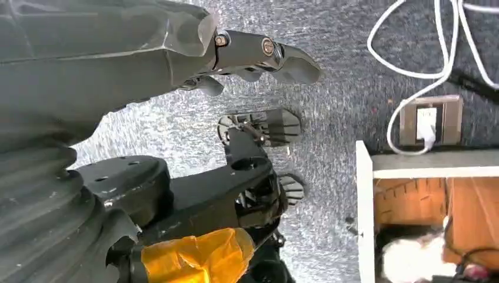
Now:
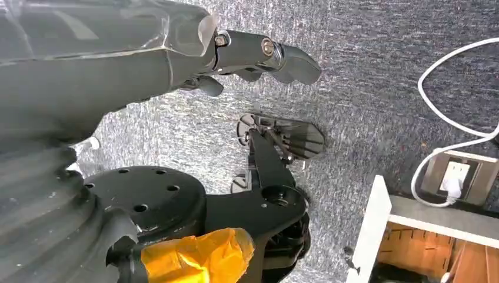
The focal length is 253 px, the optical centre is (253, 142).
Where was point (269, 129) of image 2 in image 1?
[245, 123]
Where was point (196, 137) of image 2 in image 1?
[184, 152]
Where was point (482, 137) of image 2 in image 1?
[439, 79]
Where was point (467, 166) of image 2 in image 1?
[434, 109]
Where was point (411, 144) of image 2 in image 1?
[379, 103]
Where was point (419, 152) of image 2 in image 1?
[389, 109]
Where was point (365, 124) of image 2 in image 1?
[332, 96]
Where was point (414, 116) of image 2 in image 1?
[373, 77]
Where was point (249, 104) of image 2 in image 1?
[223, 106]
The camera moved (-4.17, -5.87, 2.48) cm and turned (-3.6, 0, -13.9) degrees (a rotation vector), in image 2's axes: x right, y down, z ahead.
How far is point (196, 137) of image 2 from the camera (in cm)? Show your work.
Same point in image 1: (184, 152)
Lens distortion: small
Corrected for the turn = (184, 152) rotated by (3.6, 0, 13.9) degrees = (185, 119)
Parallax in y = 119 - 137 = -18 px
Pixels from centre = 119 - 142 = -23 px
Depth = (focal length * move down - pixels from centre * move ahead) / parallax = (253 * (-5.87) - (-23) * 2.48) / (-18) = (-1485.11 - (-57.04)) / (-18) = -1428.07 / (-18) = 79.3 cm
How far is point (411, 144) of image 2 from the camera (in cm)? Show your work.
Same point in image 1: (379, 103)
Lens distortion: small
Corrected for the turn = (379, 103) rotated by (3.6, 0, 13.9) degrees = (388, 119)
Parallax in y = 119 - 144 = -25 px
Pixels from centre = 119 - 142 = -23 px
Depth = (focal length * move down - pixels from centre * move ahead) / parallax = (253 * (-5.87) - (-23) * 2.48) / (-25) = (-1485.11 - (-57.04)) / (-25) = -1428.07 / (-25) = 57.1 cm
